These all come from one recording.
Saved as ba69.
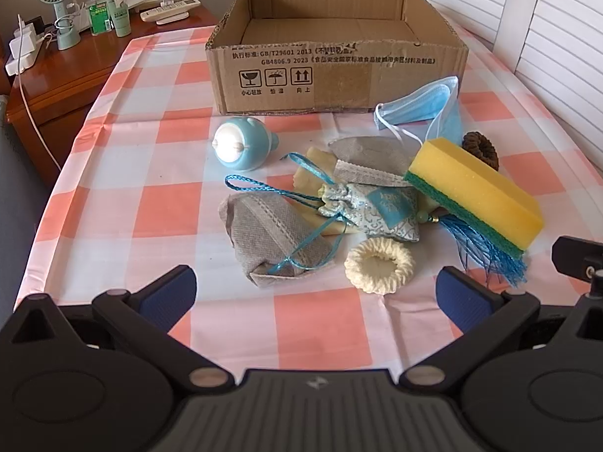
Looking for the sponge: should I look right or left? right
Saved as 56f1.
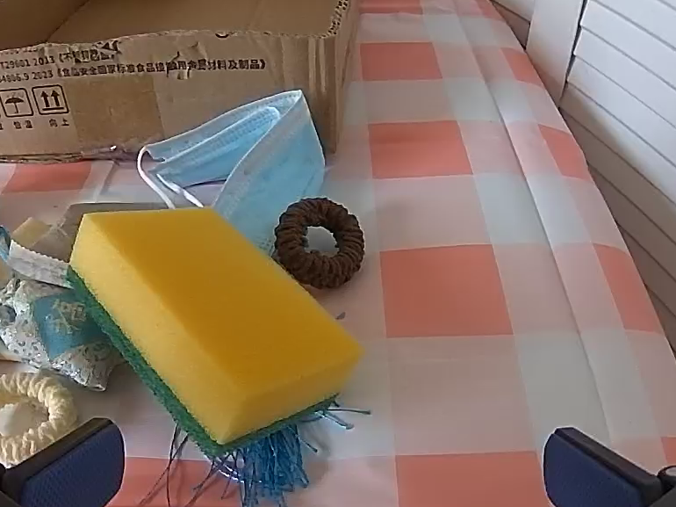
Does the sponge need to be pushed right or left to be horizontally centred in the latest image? right
